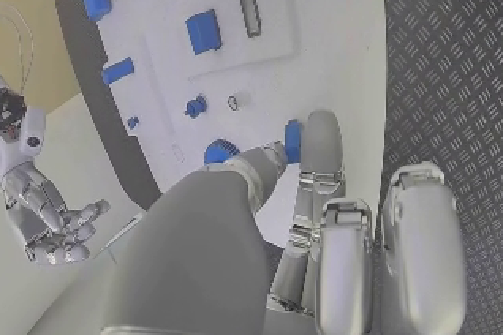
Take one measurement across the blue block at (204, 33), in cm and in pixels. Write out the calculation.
Physical size ≈ 2.1 cm
Endpoints: (199, 15), (209, 50)
Size in pixels = √((209 - 199)² + (50 - 15)²) = 36 px
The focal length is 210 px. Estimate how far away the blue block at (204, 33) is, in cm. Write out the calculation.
Distance = focal length · physical size / size in pixels = 210 · 2.1 / 36 = 12.2 cm
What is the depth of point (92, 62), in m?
0.338
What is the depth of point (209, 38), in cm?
12.8
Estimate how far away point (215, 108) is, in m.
0.181
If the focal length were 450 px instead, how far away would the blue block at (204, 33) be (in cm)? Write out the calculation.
Distance = focal length · physical size / size in pixels = 450 · 2.1 / 36 = 26.2 cm
